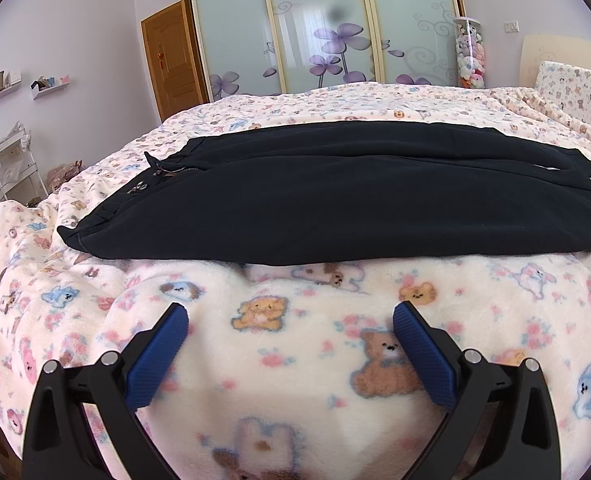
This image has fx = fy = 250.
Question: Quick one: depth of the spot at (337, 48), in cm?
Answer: 160.8 centimeters.

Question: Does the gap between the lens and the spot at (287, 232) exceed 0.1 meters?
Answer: Yes.

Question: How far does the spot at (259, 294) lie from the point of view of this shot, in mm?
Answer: 132 millimeters.

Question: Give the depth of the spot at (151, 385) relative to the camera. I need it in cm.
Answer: 6.8 centimeters.

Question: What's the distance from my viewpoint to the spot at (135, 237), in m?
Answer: 0.182 meters.

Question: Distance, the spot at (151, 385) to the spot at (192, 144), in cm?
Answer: 49.9 centimeters.

